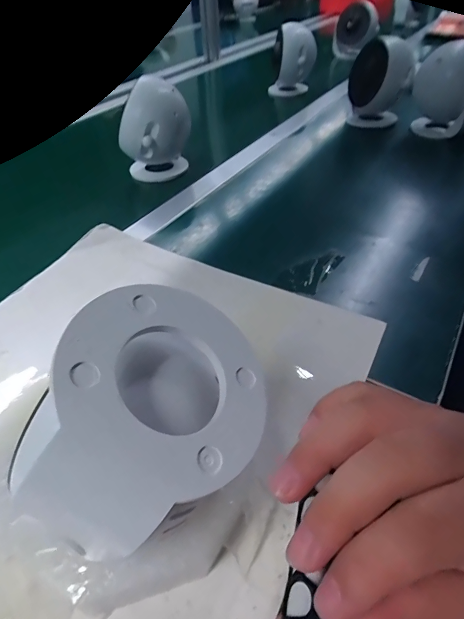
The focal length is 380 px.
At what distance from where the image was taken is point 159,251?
423 mm

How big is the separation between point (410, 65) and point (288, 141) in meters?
0.298

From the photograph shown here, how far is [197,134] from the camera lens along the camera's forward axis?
1234 millimetres

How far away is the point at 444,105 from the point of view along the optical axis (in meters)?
0.592

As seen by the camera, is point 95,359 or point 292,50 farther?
point 292,50

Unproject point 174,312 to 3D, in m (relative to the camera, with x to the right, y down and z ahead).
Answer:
(-0.027, 0.001, 0.176)

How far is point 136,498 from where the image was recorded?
0.136 m

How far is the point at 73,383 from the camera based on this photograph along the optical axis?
0.137 meters

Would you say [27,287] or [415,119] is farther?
[415,119]

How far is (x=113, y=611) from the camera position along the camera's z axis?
201 millimetres

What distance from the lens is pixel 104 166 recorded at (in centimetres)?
57.9

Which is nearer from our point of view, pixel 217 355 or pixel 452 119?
pixel 217 355

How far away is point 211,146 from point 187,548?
1.255m

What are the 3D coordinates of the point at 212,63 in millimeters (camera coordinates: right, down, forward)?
(-57, -720, 1101)

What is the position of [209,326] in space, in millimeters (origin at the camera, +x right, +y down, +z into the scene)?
(-11, 8, 182)

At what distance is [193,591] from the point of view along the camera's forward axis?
20.8cm

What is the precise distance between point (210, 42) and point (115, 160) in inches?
28.82

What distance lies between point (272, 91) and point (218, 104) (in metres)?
0.357

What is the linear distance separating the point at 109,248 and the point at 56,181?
23.7 centimetres

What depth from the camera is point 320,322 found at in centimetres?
35.2

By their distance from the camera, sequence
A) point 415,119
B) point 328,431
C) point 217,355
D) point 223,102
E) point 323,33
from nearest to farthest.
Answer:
point 328,431 < point 217,355 < point 415,119 < point 223,102 < point 323,33

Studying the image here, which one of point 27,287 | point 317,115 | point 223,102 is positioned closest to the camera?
point 27,287

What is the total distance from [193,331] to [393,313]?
23.7 cm
